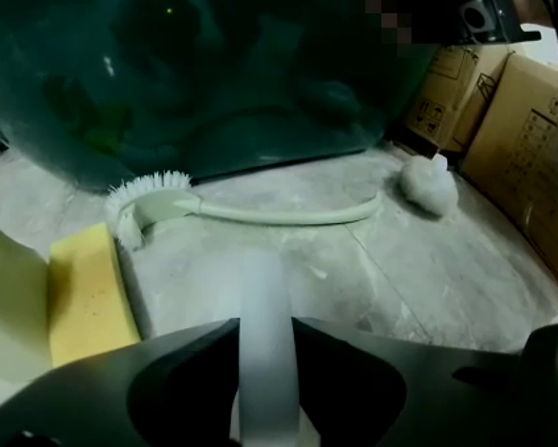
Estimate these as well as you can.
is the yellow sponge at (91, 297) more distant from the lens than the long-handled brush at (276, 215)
nope

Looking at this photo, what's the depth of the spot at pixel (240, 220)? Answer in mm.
Approximately 235 millimetres.

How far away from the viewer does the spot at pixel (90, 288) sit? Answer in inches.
It's roughly 4.8 inches from the lens.

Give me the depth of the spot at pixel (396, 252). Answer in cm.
Estimated at 25.1 centimetres.

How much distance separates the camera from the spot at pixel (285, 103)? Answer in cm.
Approximately 25.6 centimetres.

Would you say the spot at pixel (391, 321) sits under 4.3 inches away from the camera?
nope

